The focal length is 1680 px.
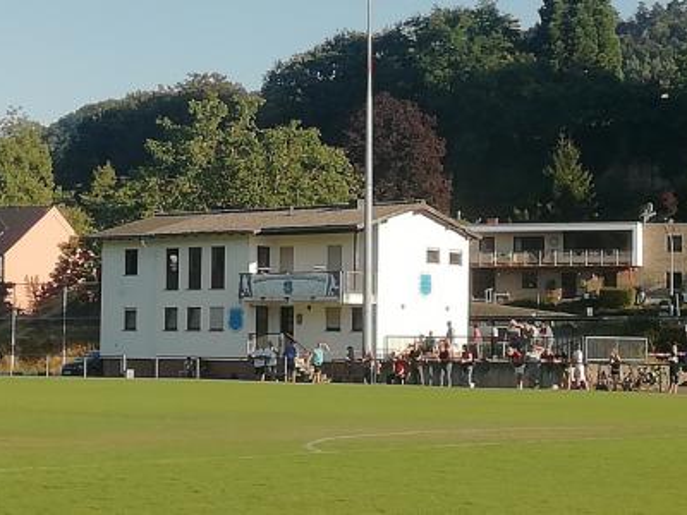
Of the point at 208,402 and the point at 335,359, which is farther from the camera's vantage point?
the point at 335,359

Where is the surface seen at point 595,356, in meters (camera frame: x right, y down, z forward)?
(8.82, 3.46, 59.07)

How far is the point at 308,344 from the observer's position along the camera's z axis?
73.7 m

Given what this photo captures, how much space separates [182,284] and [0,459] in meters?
58.8

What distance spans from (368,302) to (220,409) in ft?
88.9

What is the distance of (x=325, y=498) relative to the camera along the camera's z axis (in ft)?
48.8

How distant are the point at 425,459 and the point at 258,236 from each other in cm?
5607

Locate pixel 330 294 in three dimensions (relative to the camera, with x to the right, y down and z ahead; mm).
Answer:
(-545, 1561, 71001)

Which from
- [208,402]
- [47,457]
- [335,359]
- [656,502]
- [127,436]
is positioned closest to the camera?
[656,502]

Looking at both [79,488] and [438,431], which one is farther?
[438,431]

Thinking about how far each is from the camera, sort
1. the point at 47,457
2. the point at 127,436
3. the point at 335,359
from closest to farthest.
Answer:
the point at 47,457
the point at 127,436
the point at 335,359

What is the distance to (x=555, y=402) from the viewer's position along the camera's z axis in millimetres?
39342

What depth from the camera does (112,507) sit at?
551 inches

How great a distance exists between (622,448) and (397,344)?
161 feet

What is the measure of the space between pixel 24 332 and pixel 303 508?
2617 inches

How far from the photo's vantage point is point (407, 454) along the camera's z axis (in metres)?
20.5

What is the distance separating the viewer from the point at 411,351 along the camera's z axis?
62772 mm

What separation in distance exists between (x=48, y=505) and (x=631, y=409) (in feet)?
75.6

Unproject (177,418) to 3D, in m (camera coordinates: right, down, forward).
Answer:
(-2.97, 2.88, 30.03)

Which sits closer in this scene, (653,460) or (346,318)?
(653,460)

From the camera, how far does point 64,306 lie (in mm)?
79282

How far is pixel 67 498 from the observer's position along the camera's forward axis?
47.8 feet

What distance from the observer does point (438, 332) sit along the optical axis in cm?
7521
